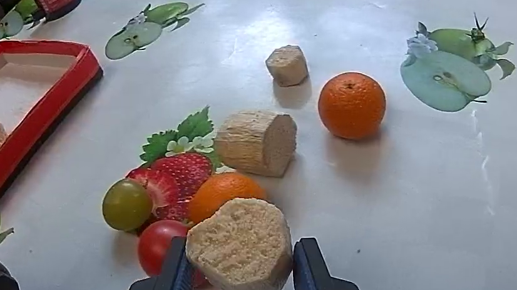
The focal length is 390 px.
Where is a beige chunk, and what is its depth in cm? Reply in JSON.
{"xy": [239, 247], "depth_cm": 10.7}
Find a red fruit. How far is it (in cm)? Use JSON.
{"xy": [191, 168], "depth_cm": 21.9}
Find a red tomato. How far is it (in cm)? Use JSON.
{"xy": [153, 244], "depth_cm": 16.0}
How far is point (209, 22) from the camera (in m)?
0.320
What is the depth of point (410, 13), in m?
0.267
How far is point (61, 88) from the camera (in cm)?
27.0
